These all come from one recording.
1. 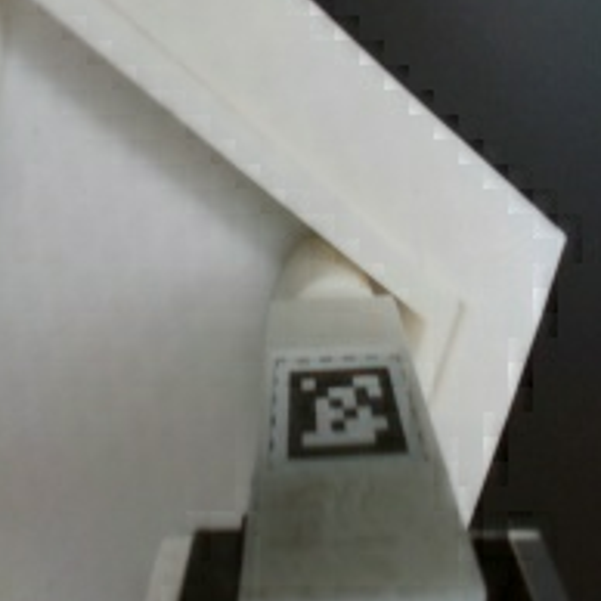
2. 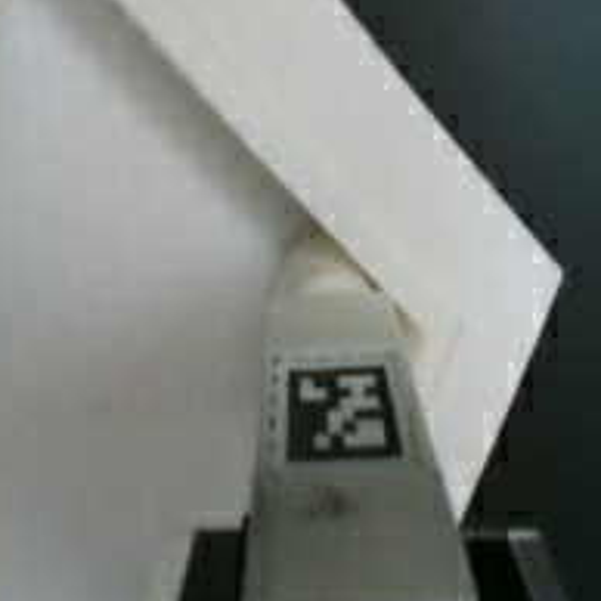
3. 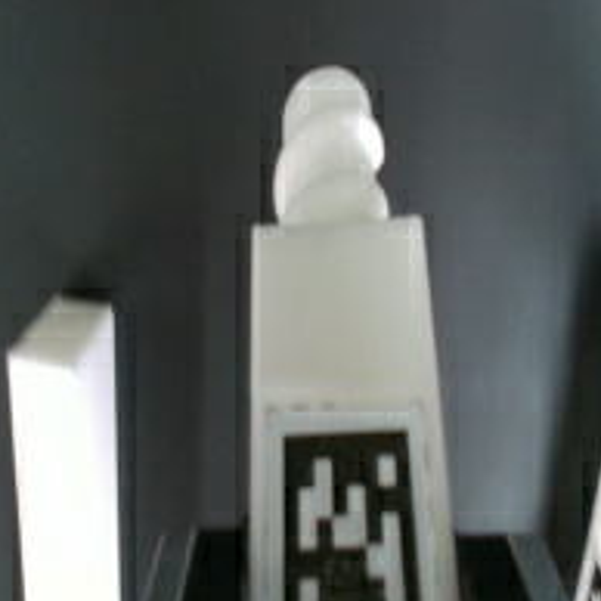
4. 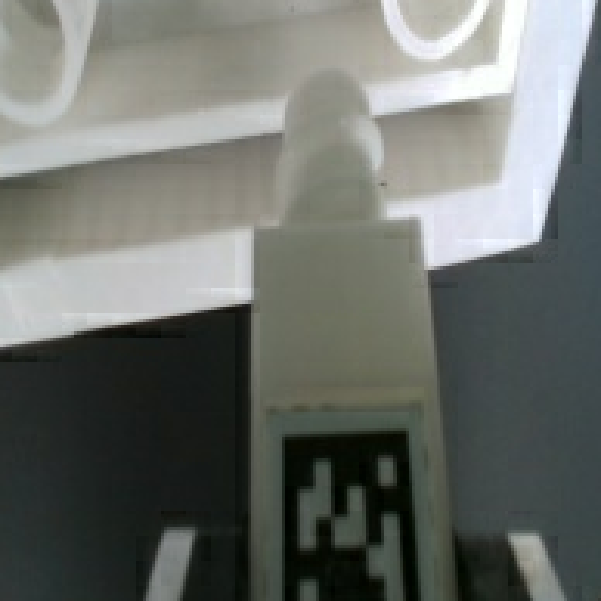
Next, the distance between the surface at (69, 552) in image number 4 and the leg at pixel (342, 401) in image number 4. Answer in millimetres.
The distance is about 277 millimeters.

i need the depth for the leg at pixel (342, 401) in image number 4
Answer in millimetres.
78 millimeters.

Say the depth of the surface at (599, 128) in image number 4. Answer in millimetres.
About 195 millimeters.

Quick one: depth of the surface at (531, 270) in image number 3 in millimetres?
Depth: 169 millimeters.

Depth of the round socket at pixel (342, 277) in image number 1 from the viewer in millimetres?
The camera is 126 millimeters from the round socket at pixel (342, 277) in image number 1.

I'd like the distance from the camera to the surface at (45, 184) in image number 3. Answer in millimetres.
Estimated at 172 millimeters.

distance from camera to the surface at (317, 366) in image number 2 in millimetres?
92 millimeters or so.

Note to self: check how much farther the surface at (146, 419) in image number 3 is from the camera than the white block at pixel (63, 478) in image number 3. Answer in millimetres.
Roughly 29 millimeters farther from the camera.

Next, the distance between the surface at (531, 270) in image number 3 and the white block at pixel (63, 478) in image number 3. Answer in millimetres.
Looks like 161 millimeters.

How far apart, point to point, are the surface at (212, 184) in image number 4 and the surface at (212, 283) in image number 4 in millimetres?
About 20 millimeters.

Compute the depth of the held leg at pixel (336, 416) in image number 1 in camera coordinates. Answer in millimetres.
82 millimeters.

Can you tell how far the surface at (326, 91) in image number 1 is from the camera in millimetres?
Around 114 millimeters.

